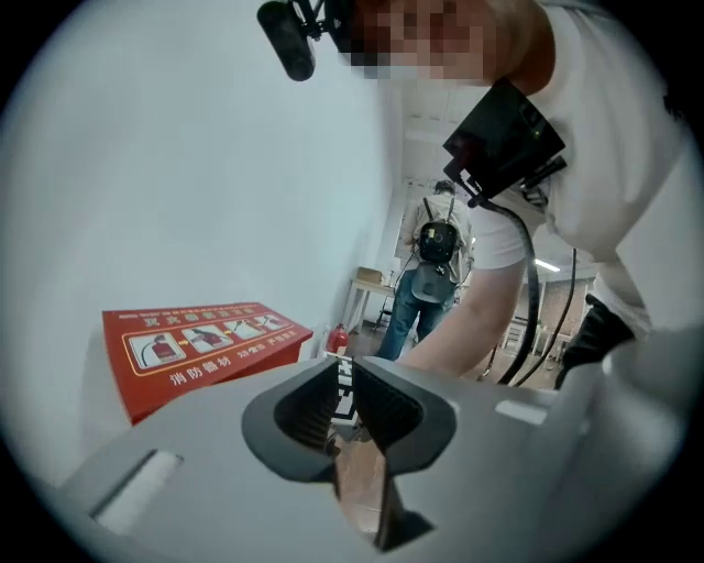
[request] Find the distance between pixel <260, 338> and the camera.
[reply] About 24.5 cm from the camera.
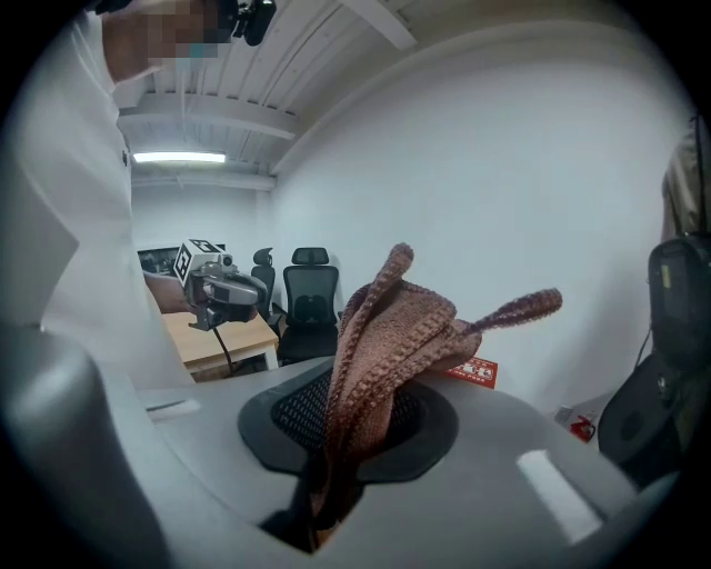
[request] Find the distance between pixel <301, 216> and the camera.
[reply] About 191.7 cm from the camera.
